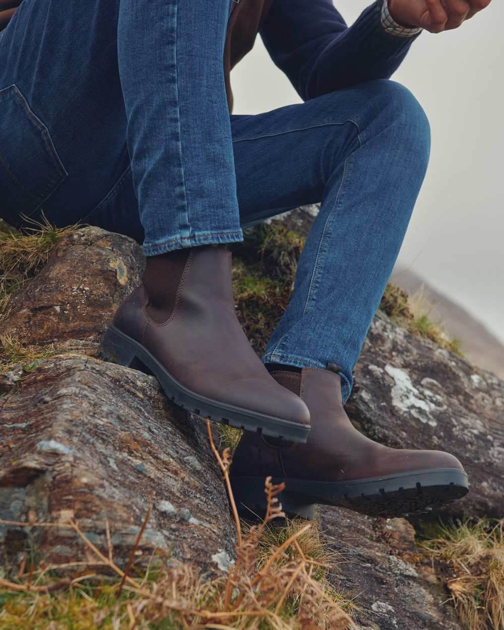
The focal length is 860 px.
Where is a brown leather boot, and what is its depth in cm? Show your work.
Location: (340, 461)
Edges: (238, 445), (466, 486)
Span in pixels = sqrt((466 - 238)^2 + (486 - 445)^2) = 232 px
Physical span: about 29.5 cm
Distance from the camera = focal length * physical span / span in pixels = 860 * 29.5 / 232 = 109.4 cm
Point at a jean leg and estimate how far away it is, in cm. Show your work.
Location: (352, 216)
Edges: (344, 398), (352, 88)
Span in pixels = sqrt((352 - 344)^2 + (398 - 88)^2) = 310 px
Physical span: about 45.6 cm
Distance from the camera = focal length * physical span / span in pixels = 860 * 45.6 / 310 = 126.5 cm
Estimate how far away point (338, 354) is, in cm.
116.1
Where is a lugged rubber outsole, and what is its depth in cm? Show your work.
Location: (356, 494)
Edges: (235, 498), (467, 489)
Span in pixels = sqrt((467 - 235)^2 + (498 - 489)^2) = 232 px
Physical span: about 29.1 cm
Distance from the camera = focal length * physical span / span in pixels = 860 * 29.1 / 232 = 107.9 cm
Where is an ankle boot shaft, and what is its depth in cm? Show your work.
Location: (177, 272)
Edges: (146, 292), (231, 261)
Span in pixels = sqrt((231 - 146)^2 + (292 - 261)^2) = 90 px
Physical span: about 11.2 cm
Distance from the camera = focal length * physical span / span in pixels = 860 * 11.2 / 90 = 107.0 cm
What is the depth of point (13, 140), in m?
1.255
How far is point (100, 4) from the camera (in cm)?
117.5
